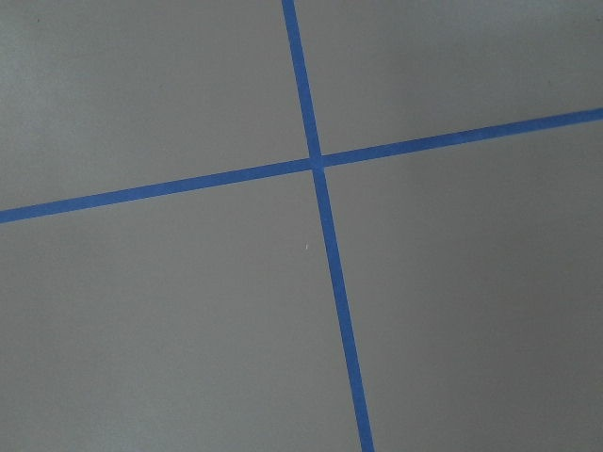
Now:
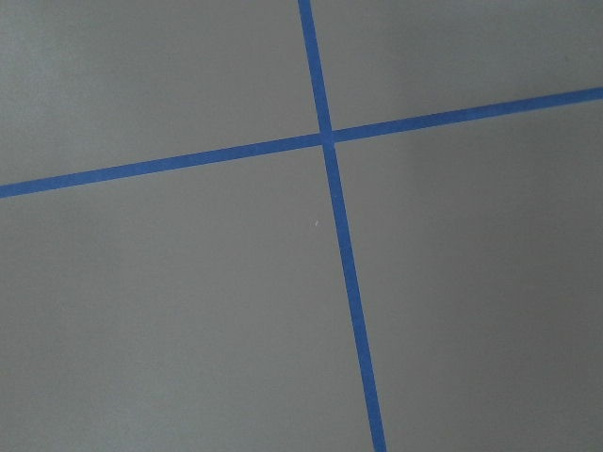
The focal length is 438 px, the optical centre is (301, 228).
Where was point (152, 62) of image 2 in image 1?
[143, 89]
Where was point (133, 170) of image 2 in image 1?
[125, 196]
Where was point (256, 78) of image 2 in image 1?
[246, 104]
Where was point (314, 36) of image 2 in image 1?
[303, 62]
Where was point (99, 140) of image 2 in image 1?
[92, 167]
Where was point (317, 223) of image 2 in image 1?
[307, 246]
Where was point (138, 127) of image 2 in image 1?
[131, 153]
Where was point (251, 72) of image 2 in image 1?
[241, 99]
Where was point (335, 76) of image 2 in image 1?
[324, 102]
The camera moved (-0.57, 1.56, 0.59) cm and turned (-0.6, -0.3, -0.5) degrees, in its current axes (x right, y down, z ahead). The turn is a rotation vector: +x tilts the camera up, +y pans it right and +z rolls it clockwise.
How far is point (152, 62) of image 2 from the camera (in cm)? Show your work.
Same point in image 1: (143, 89)
Lens distortion: small
With the camera's turn undone = (143, 89) rotated by (0.6, 0.3, 0.5) degrees = (146, 83)
Parallax in y = 83 − 62 = 21 px
Pixels from centre = 83 − 228 = -145 px
Depth = (focal length × move down − pixels from centre × move ahead) ÷ parallax = (438 × 1.56 − (-145) × 0.59) ÷ 21 = (683.28 − (-85.55)) ÷ 21 = 768.83 ÷ 21 = 36.6 cm
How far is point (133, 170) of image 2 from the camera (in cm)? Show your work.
Same point in image 1: (125, 196)
Lens distortion: small
With the camera's turn undone = (125, 196) rotated by (0.6, 0.3, 0.5) degrees = (128, 190)
Parallax in y = 190 − 170 = 20 px
Pixels from centre = 190 − 228 = -38 px
Depth = (focal length × move down − pixels from centre × move ahead) ÷ parallax = (438 × 1.56 − (-38) × 0.59) ÷ 20 = (683.28 − (-22.42)) ÷ 20 = 705.7 ÷ 20 = 35.3 cm
